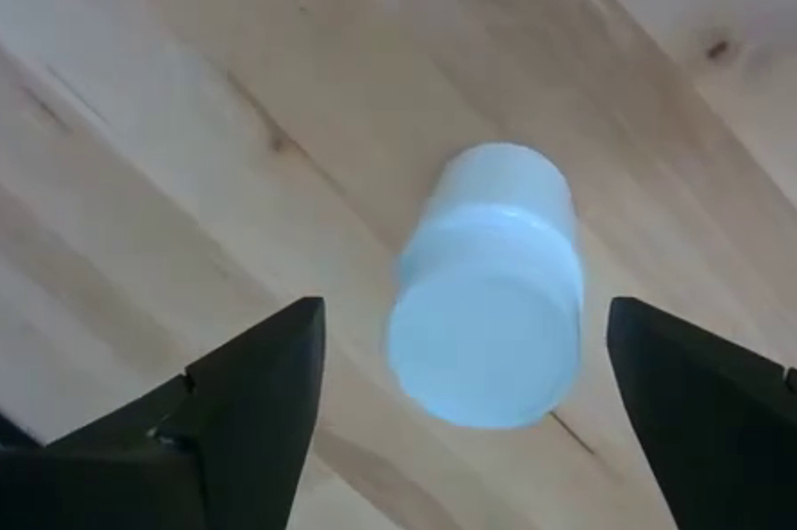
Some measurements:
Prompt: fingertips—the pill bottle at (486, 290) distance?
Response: 15 mm.

